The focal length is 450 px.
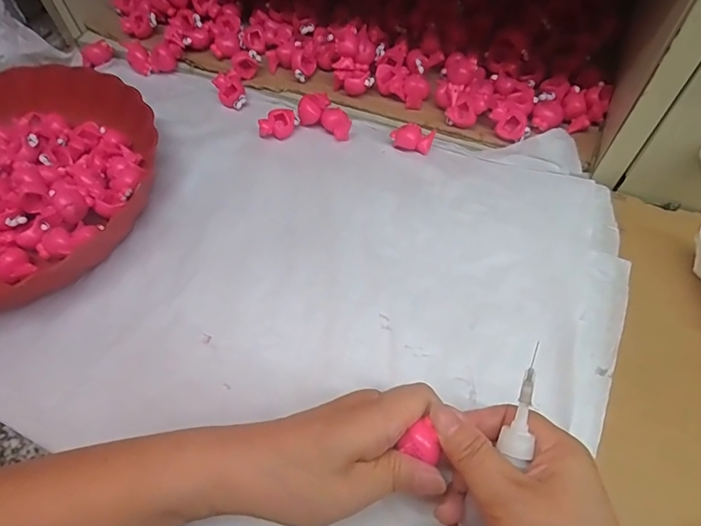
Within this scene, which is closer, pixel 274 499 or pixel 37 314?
pixel 274 499

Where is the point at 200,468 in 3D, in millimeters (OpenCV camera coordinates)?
(-69, 94, 209)

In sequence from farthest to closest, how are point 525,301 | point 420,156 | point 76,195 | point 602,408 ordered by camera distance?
point 420,156 > point 76,195 > point 525,301 > point 602,408

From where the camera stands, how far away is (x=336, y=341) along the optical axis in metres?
0.312

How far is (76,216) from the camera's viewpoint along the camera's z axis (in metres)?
0.350

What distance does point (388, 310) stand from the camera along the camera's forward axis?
32.2 centimetres

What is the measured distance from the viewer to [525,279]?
0.323m

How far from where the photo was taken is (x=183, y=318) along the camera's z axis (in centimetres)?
32.5

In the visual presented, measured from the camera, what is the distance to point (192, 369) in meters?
0.304

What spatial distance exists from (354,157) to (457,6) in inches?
7.32

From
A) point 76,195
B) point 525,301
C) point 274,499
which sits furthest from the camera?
point 76,195

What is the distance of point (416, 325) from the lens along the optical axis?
31.4cm

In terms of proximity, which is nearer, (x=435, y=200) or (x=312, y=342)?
(x=312, y=342)

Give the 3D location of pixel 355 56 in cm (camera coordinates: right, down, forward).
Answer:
(0.4, -19.2, 42.2)

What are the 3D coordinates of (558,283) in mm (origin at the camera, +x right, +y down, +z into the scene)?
(145, 14, 317)

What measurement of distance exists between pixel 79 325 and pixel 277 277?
0.142 meters

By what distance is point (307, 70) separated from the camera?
0.443m

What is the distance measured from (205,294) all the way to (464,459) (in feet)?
0.692

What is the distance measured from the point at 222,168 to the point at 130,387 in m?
0.197

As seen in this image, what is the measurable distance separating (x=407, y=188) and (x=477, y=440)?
0.217 metres

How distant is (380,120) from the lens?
429 millimetres

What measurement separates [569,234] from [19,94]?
1.624 feet

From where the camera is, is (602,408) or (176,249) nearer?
(602,408)
